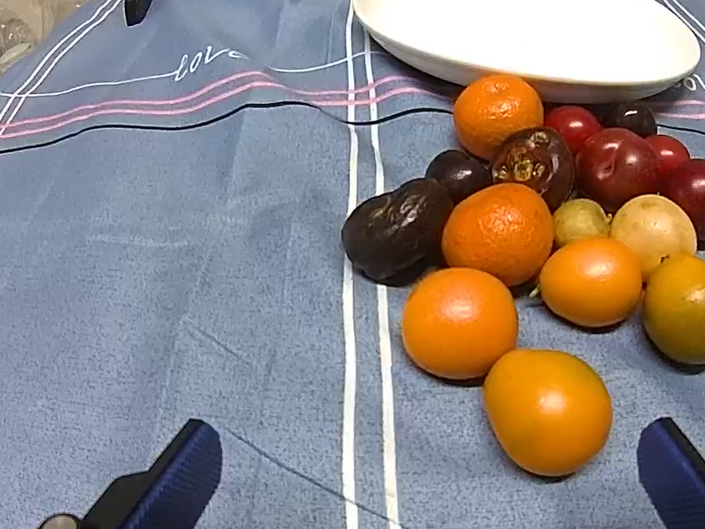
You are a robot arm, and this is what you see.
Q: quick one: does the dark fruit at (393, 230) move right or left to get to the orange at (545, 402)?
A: right
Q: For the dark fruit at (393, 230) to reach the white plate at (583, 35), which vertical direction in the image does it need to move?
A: up
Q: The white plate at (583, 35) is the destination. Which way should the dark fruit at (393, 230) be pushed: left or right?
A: right
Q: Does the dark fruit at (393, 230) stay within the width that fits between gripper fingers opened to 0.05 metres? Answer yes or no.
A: yes
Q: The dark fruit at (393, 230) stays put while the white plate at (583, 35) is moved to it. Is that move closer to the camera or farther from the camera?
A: closer
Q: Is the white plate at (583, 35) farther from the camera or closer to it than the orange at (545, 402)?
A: farther
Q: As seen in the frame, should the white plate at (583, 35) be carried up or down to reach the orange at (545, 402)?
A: down
